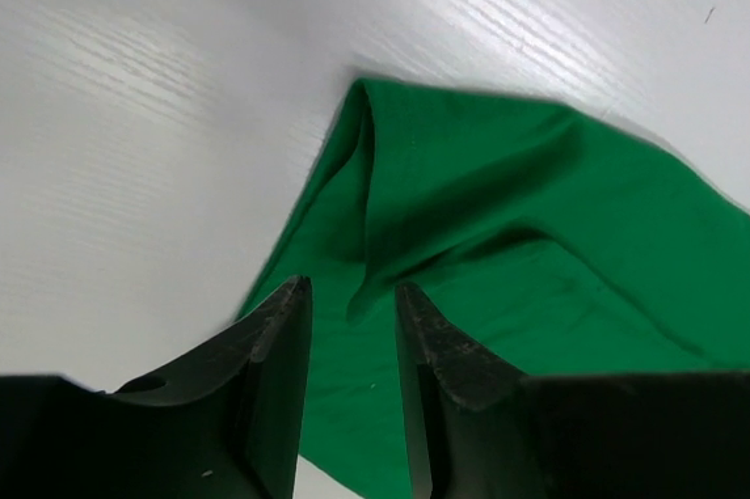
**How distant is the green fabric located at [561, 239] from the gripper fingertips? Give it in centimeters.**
Distance is 16.3 cm.

